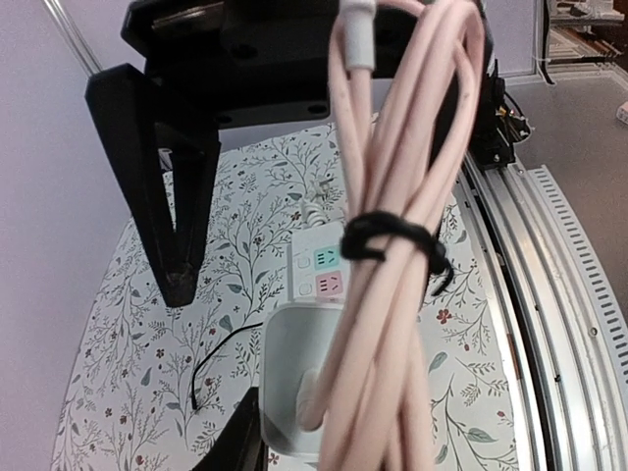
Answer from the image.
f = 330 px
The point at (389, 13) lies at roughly 2.8 inches from the camera.
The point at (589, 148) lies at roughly 17.4 inches from the camera.
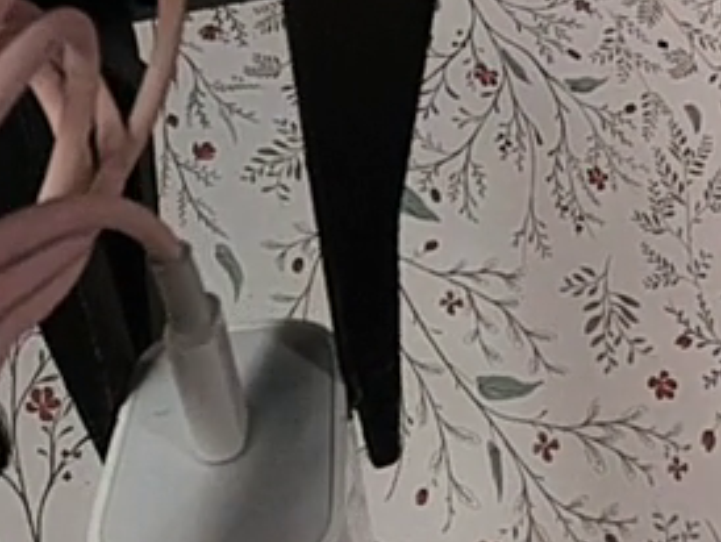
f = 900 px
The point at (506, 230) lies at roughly 19.0 inches from the camera.
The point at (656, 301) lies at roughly 19.0 inches from the camera.
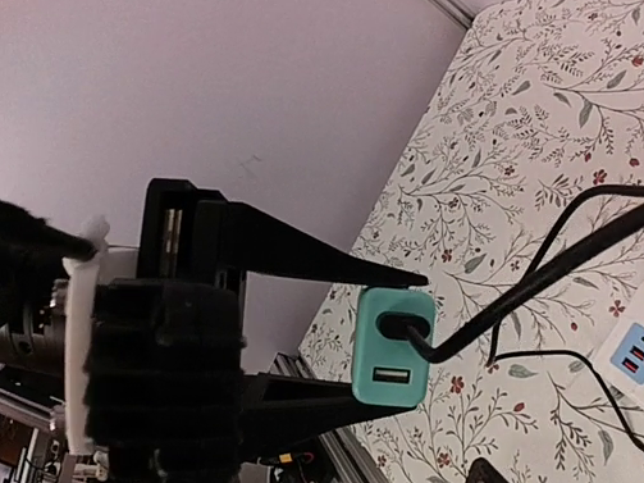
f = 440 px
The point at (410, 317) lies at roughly 5.5 inches from the camera.
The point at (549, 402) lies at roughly 12.1 inches from the camera.
